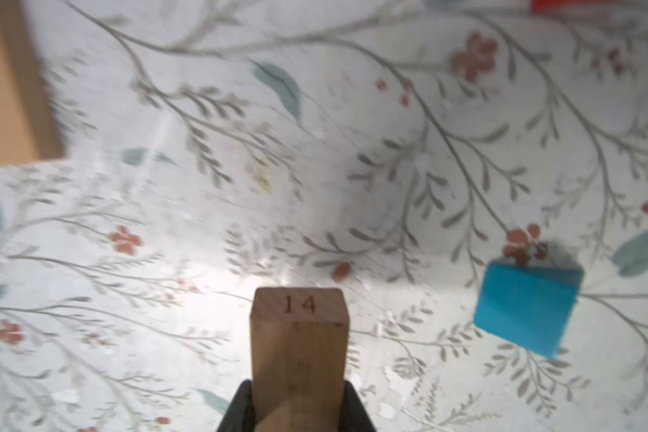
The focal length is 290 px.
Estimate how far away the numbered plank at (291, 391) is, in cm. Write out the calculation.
Physical span ~ 2.4 cm
Opposite edges: (252, 391), (343, 391)
Apparent span = 343 - 252 = 91 px
Depth = focal length * physical span / apparent span = 290 * 2.4 / 91 = 7.6 cm
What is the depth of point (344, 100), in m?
0.114
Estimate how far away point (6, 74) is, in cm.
10.2
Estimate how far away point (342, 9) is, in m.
0.106
